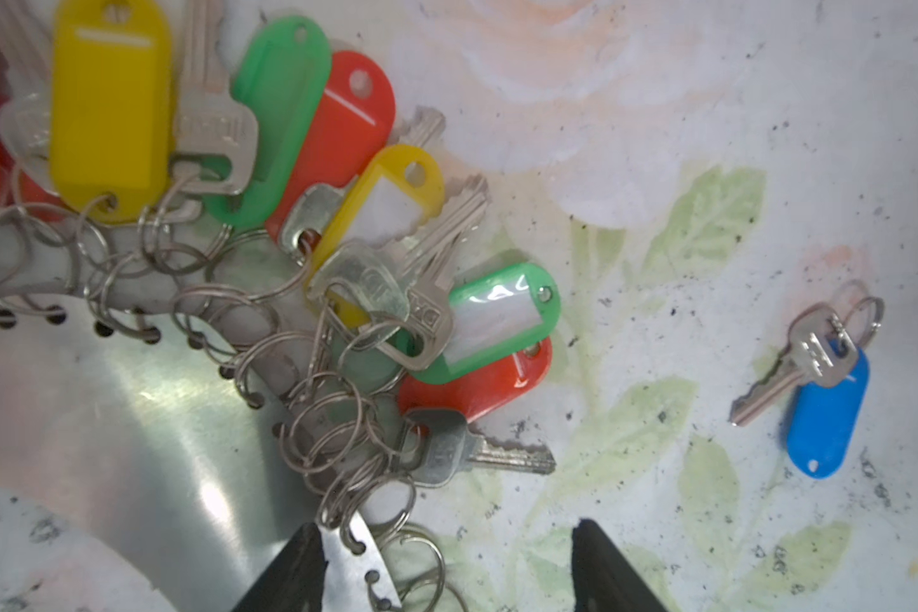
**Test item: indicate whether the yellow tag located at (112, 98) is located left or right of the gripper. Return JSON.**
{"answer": "left"}

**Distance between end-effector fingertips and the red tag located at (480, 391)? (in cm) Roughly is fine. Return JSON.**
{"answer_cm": 4}

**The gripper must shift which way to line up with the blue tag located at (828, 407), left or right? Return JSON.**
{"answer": "right"}

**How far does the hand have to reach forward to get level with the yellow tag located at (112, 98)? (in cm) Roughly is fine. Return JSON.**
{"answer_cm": 4}

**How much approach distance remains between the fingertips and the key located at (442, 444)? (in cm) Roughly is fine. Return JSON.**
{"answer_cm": 3}

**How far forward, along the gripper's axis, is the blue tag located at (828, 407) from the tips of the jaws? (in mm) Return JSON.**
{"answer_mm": 59}

